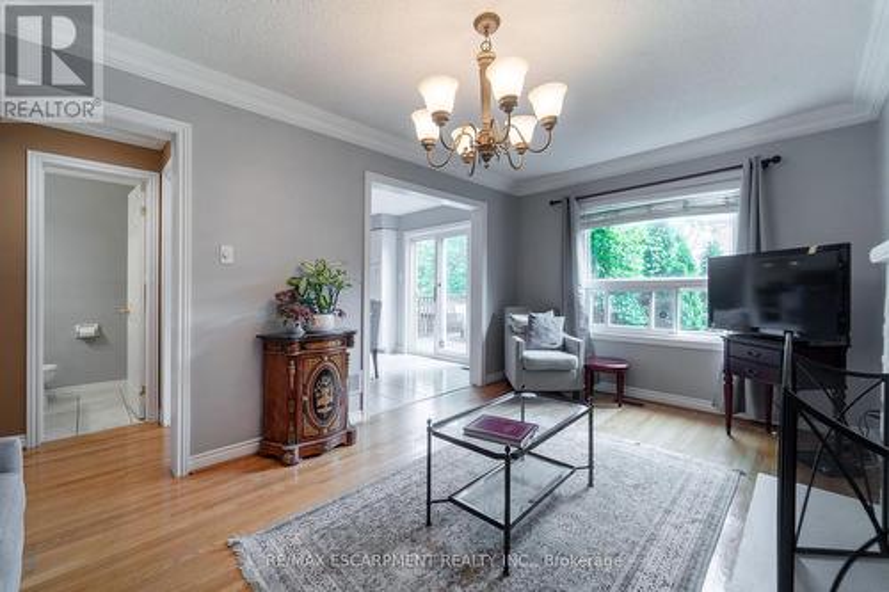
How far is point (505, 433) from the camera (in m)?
1.879
